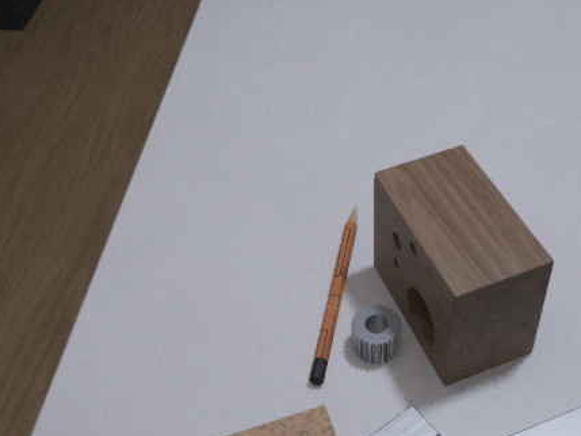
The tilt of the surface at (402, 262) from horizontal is 90 deg.
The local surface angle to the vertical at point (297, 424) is 90 deg.
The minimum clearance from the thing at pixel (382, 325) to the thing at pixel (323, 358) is 1.0 cm.
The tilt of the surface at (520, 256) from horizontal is 0 deg.
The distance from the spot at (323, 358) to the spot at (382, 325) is 3.8 cm.
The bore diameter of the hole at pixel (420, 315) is 3.4 cm.
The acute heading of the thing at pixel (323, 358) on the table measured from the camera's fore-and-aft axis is 17 deg.
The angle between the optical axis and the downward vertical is 43 deg.
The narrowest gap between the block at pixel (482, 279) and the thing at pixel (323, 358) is 1.4 cm.
